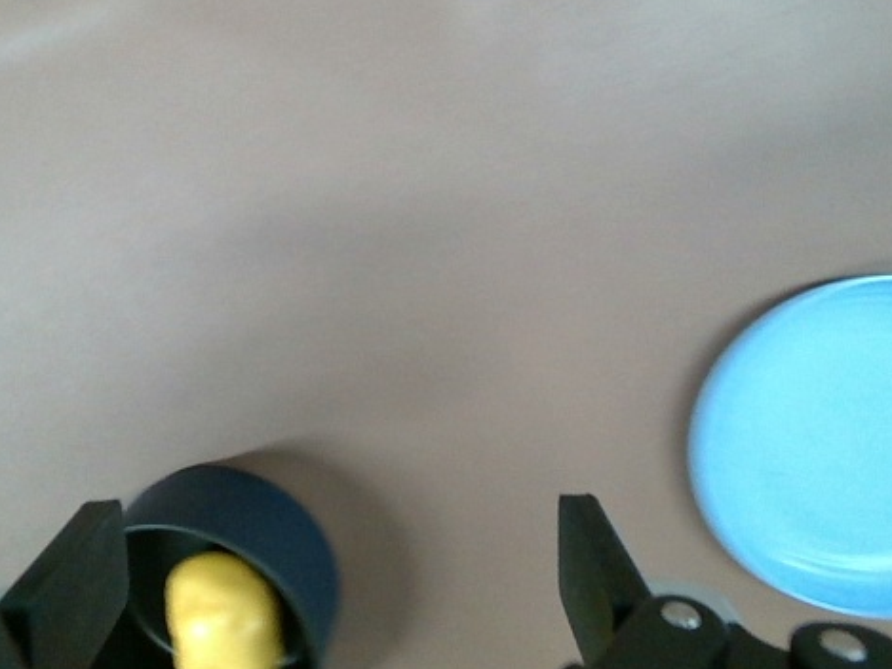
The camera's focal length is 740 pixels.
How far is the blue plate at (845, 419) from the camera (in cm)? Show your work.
Actual size: about 19.2 cm
Opposite edges: (841, 282), (841, 611)
Size in the image = 611 - 282 = 329 px
Depth = focal length * actual size / size in the image = 740 * 19.2 / 329 = 43.2 cm
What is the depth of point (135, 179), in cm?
45.8
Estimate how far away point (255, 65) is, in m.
0.435
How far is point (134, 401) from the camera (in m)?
0.482
